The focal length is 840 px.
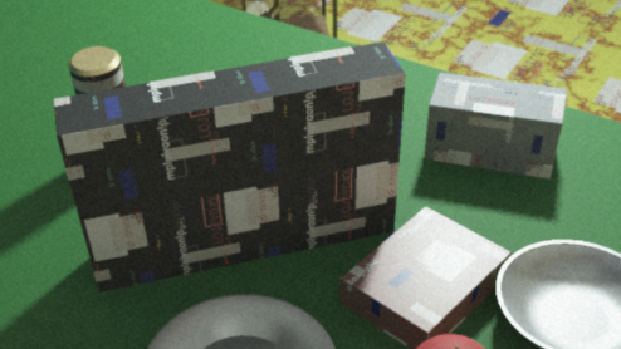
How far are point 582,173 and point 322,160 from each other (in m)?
0.314

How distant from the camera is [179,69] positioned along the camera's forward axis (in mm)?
1077

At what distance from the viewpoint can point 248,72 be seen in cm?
72.6

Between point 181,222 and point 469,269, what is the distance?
26.1 cm

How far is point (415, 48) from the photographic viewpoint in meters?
2.428

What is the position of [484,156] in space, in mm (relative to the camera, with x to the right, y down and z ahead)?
(184, -19, 902)

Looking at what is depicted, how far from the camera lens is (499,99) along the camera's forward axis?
0.885 meters

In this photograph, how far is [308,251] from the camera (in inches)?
32.28

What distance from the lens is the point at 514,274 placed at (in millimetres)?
767

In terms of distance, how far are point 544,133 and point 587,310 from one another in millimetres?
196

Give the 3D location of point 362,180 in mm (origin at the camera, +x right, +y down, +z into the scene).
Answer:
(48, 5, 783)

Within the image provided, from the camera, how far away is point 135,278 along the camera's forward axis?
781 mm

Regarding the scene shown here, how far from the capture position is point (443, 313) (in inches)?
28.07

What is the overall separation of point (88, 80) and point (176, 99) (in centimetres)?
18.1

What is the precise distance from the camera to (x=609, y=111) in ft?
7.143

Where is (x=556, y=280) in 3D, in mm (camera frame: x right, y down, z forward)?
(224, 98, 779)
